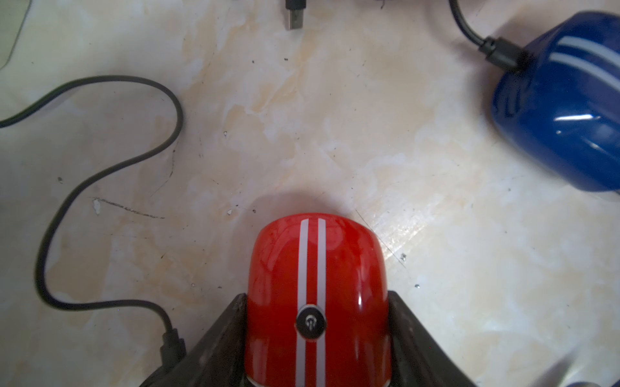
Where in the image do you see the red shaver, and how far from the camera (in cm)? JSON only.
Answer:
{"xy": [338, 255], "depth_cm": 7.5}

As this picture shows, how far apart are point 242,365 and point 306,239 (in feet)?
0.181

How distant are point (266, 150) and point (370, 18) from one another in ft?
0.264

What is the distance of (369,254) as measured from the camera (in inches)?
3.12

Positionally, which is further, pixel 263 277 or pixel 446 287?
pixel 446 287

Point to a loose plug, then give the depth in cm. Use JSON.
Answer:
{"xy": [294, 18], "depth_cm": 10.6}

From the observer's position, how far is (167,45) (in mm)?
105

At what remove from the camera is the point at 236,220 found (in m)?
0.109

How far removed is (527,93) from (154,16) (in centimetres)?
17.1

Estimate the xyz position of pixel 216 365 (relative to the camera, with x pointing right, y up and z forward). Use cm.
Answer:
(-2.9, -5.1, 6.6)

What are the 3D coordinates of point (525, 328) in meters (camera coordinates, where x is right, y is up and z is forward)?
(0.114, -0.071, 0.115)

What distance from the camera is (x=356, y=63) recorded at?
108mm

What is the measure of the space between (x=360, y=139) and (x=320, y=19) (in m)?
0.059

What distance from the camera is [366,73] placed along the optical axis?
10.8cm

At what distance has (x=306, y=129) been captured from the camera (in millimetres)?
109

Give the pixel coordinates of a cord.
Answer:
(499, 55)

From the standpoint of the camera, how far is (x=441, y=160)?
0.111m

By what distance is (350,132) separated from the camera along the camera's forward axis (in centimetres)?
10.9

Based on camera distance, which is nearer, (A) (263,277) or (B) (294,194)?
(A) (263,277)
